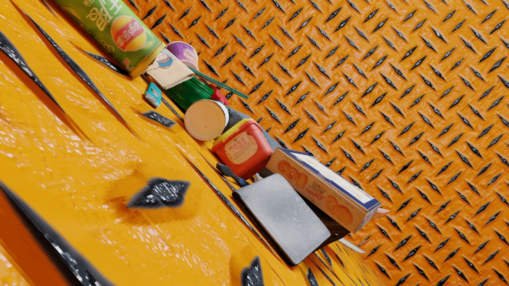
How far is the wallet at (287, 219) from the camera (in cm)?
48.6
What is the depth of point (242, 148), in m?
0.599
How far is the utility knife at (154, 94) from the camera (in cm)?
56.8
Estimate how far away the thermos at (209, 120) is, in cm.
69.1
